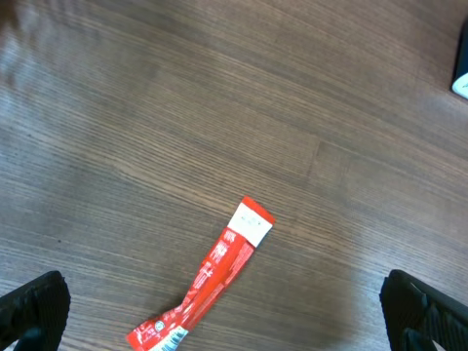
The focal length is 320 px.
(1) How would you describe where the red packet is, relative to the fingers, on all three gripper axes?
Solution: left 0.050 m, then down 0.141 m, then forward 0.092 m
